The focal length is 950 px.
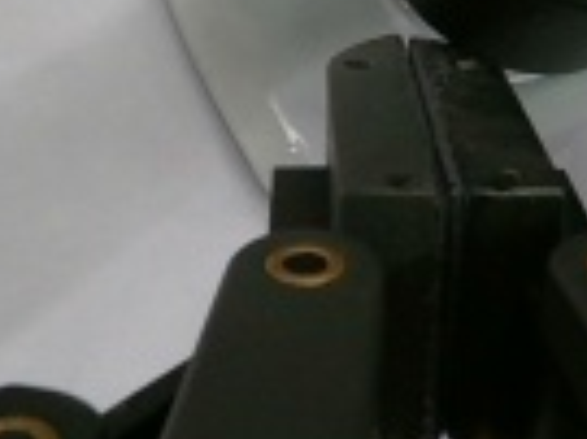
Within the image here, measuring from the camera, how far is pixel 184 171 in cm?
15.7

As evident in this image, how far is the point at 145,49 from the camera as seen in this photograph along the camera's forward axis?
163mm

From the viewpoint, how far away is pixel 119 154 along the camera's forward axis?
15.6 centimetres

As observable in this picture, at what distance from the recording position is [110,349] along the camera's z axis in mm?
145

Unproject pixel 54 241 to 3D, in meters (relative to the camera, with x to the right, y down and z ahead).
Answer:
(-0.037, 0.003, 0.148)

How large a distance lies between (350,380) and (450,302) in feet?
0.066

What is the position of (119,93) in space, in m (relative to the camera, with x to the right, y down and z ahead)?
(-0.029, -0.022, 0.159)

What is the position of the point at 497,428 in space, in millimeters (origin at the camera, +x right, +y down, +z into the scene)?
(17, 17, 82)

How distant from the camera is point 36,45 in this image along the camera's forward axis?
15.8 centimetres

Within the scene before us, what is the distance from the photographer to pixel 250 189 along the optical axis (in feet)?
0.523

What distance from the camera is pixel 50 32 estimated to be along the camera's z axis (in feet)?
0.522

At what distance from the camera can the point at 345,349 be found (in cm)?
6.3

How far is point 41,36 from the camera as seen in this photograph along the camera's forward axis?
15.8 centimetres
